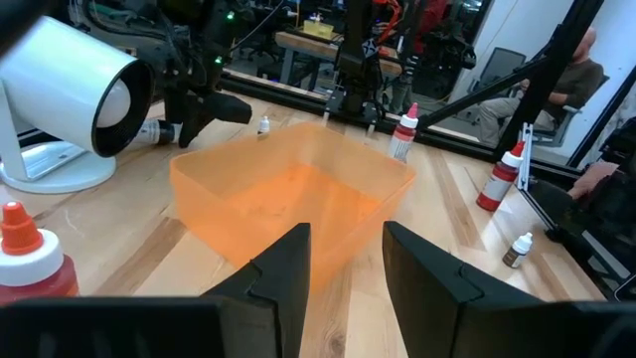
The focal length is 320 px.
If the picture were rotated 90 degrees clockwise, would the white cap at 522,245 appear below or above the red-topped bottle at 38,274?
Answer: below
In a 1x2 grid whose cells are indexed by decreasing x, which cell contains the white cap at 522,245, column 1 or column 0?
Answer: column 0
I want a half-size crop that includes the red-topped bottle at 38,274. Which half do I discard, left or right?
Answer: right
